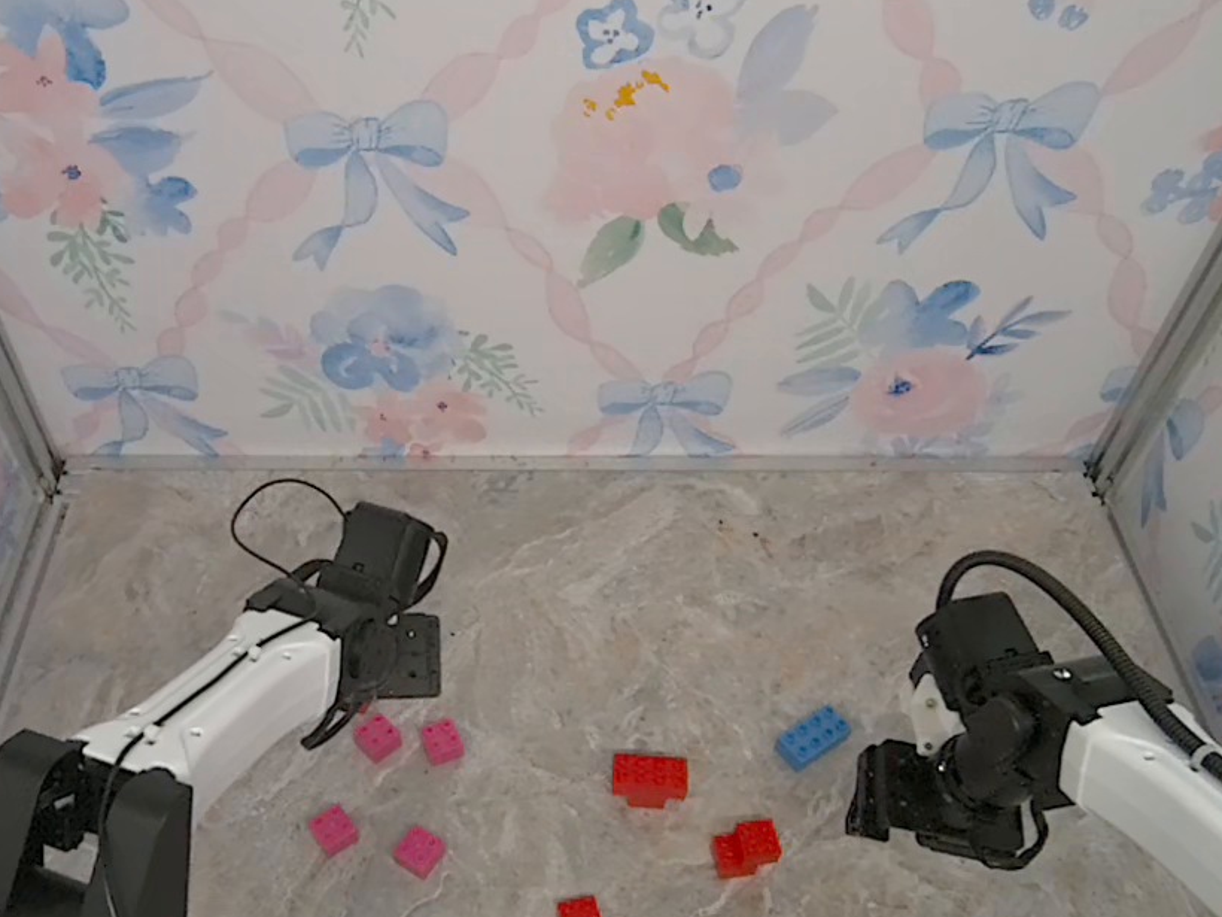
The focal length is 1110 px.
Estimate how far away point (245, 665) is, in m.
0.608
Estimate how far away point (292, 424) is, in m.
1.228
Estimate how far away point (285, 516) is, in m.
1.189
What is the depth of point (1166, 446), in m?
1.178
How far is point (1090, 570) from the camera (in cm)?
114.5
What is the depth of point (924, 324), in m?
1.135
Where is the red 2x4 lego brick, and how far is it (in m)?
(640, 780), 0.951 m
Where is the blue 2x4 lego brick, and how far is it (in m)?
(812, 738), 0.993 m
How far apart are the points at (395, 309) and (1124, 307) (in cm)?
73.0
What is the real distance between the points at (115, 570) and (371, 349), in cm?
34.7
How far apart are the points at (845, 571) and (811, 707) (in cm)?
17.5
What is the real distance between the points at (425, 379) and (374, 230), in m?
0.184
